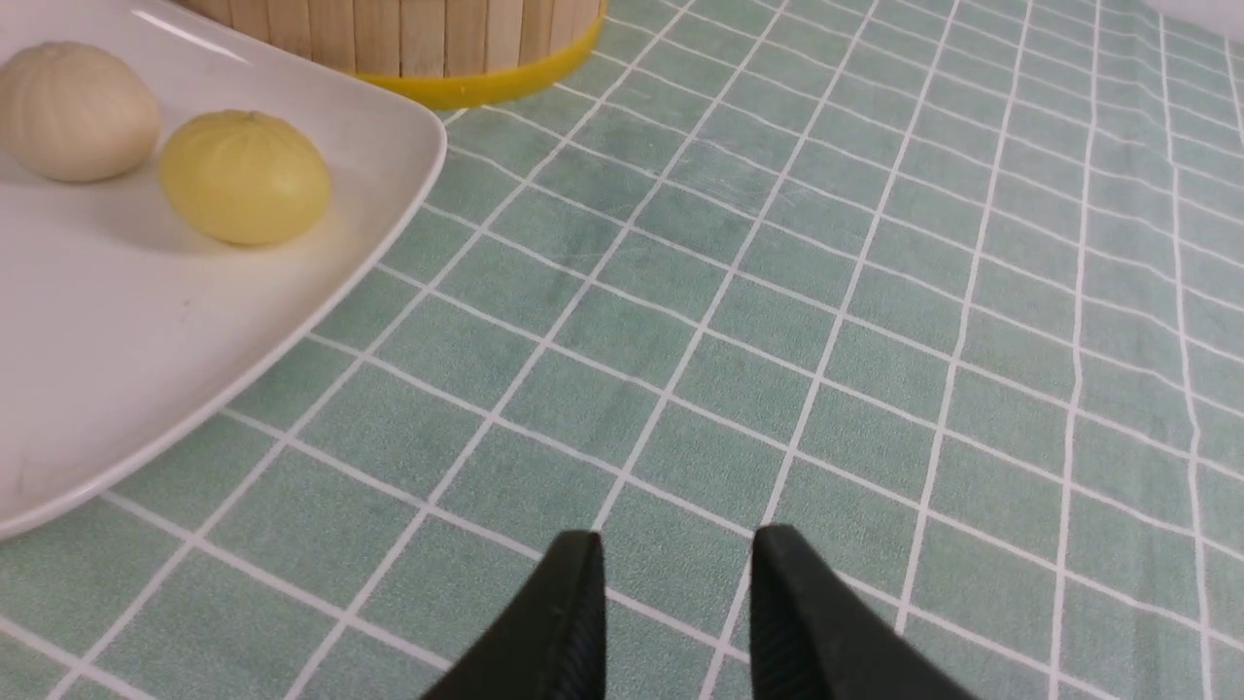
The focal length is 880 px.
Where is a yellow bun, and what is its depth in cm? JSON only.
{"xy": [244, 171], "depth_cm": 29.2}
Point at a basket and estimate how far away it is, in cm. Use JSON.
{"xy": [451, 52], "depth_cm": 38.7}
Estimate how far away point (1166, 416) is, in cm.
35.6
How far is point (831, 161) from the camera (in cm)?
43.8
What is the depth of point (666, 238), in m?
0.373
